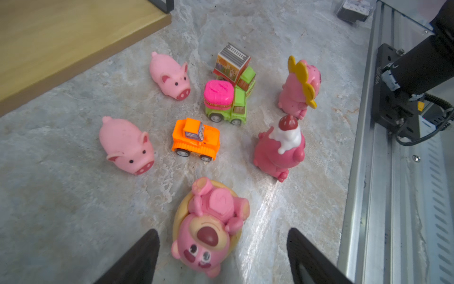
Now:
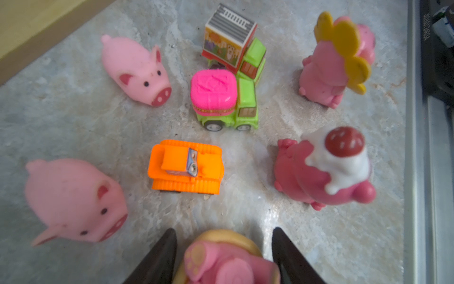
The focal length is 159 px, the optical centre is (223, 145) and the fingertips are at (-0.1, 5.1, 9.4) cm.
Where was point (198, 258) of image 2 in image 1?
[201, 184]
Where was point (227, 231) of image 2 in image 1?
[218, 181]
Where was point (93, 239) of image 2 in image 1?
[133, 170]
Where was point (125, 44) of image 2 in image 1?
[166, 58]
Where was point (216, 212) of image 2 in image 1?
[211, 173]
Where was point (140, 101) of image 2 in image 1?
[169, 95]
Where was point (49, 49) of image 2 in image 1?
[112, 55]
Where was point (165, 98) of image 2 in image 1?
[185, 95]
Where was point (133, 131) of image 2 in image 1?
[161, 113]
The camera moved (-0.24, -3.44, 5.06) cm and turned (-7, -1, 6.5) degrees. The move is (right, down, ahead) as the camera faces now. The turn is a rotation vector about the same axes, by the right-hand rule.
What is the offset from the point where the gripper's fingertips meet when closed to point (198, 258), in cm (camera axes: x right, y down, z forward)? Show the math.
Same point in image 1: (201, 184)
Lens distortion: small
With the camera's turn undone = (201, 184) rotated by (7, 1, -6.5) degrees = (208, 166)
Parallax in y = 166 - 258 = -92 px
Pixels from centre = 166 - 145 = 21 px
Depth = (focal length * move down - pixels from centre * move ahead) / parallax = (159 * (-3.44) - 21 * 5.06) / (-92) = (-546.96 - 106.26) / (-92) = -653.22 / (-92) = 7.1 cm
Right of the camera: about -1.1 cm
Down from the camera: about 4.7 cm
From the fingertips = (right, down, depth) - fingertips = (-1.1, 4.7, 7.1) - (-0.1, 5.1, 9.4) = (-1.0, -0.4, -2.3) cm
Between the fingers? maybe
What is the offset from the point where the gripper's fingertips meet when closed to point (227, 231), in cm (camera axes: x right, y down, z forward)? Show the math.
Same point in image 1: (218, 181)
Lens distortion: small
With the camera's turn undone = (218, 181) rotated by (7, 1, -6.5) degrees = (224, 161)
Parallax in y = 161 - 231 = -70 px
Pixels from centre = 161 - 145 = 16 px
Depth = (focal length * move down - pixels from centre * move ahead) / parallax = (159 * (-3.44) - 16 * 5.06) / (-70) = (-546.96 - 80.96) / (-70) = -627.92 / (-70) = 9.0 cm
Right of the camera: about 0.3 cm
Down from the camera: about 4.5 cm
From the fingertips = (right, down, depth) - fingertips = (0.3, 4.5, 9.0) - (-0.1, 5.1, 9.4) = (0.4, -0.6, -0.4) cm
Between the fingers? yes
